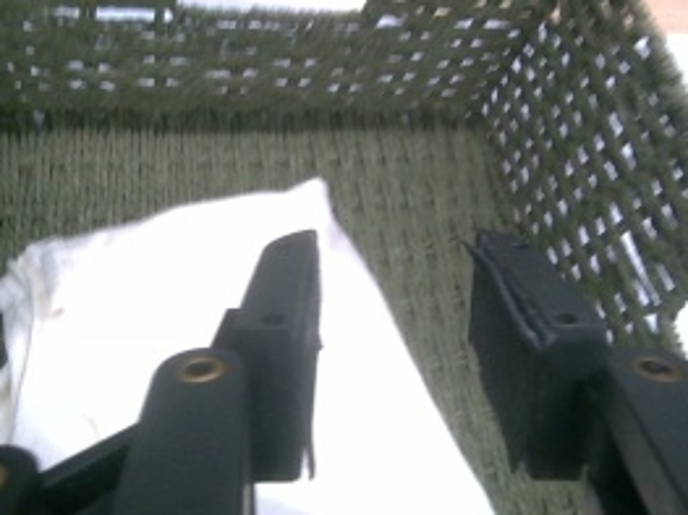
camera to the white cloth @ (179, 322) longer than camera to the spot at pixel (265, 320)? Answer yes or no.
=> Yes.
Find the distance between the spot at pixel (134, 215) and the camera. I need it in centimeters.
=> The spot at pixel (134, 215) sits about 24.0 cm away.
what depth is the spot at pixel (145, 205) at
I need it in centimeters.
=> Looks like 24.4 cm.
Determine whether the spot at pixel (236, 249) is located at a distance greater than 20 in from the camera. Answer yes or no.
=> No.
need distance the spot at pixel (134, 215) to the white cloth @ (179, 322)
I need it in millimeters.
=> Close to 52 mm.
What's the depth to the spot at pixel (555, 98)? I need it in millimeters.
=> Approximately 254 mm.
